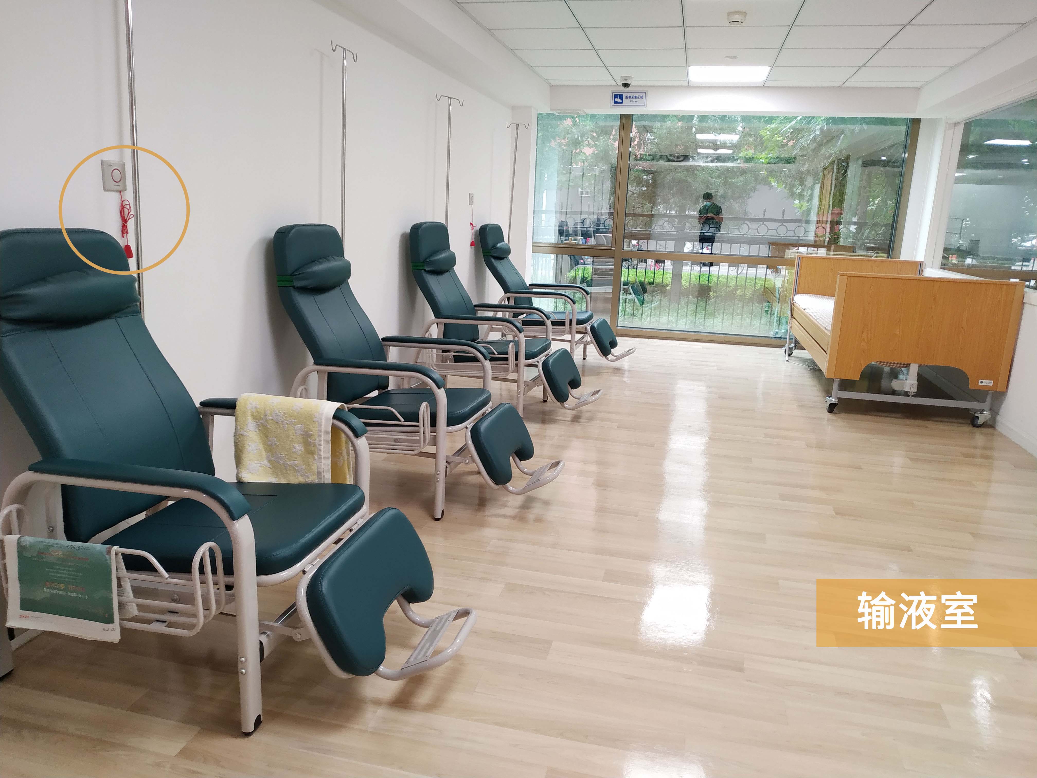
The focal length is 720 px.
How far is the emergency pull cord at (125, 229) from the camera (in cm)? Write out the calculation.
Edge pixels: (124, 198), (129, 258)
Actual size ~ 18.2 cm
Size in the image = sqrt((129 - 124)**2 + (258 - 198)**2) = 60 px
Depth = focal length * actual size / size in the image = 720 * 18.2 / 60 = 218.4 cm
